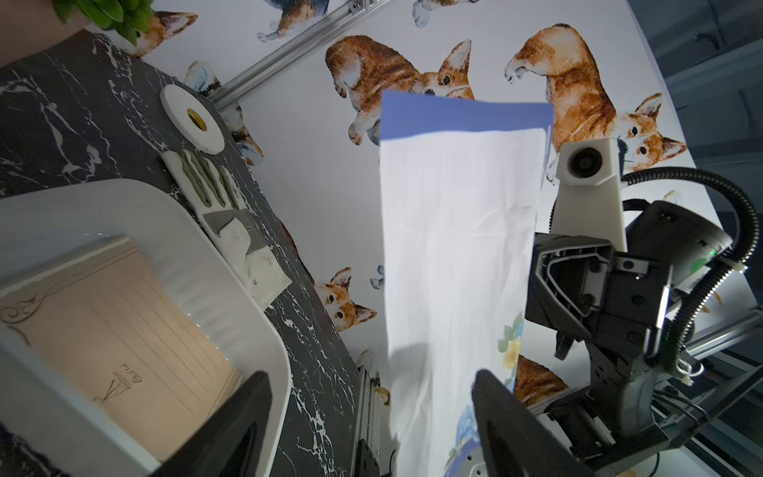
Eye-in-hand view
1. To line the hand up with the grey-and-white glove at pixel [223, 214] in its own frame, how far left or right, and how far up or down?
0.241 meters to the left, 0.081 meters down.
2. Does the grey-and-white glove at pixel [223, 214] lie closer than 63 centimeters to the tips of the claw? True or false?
True.
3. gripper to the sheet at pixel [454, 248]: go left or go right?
Right.
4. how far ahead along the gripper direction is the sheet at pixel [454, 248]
Approximately 0.030 meters.
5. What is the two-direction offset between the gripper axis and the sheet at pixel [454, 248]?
0.032 meters to the right, 0.035 meters up.
